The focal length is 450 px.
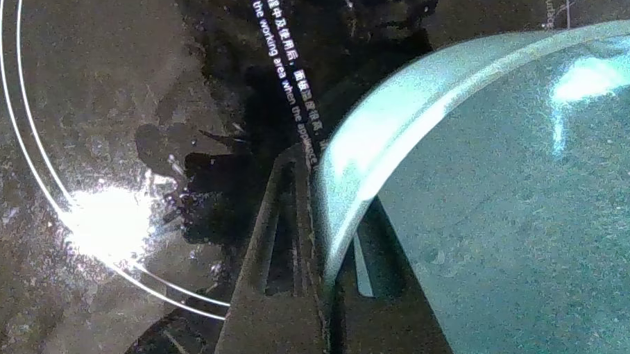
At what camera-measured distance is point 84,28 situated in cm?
17.0

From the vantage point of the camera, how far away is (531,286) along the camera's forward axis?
169 millimetres

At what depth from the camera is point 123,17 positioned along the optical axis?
17.1 centimetres

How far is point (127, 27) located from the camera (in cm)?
17.2

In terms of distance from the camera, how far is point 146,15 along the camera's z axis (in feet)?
0.56

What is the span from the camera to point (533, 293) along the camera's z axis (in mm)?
169

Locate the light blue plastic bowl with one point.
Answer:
(518, 217)
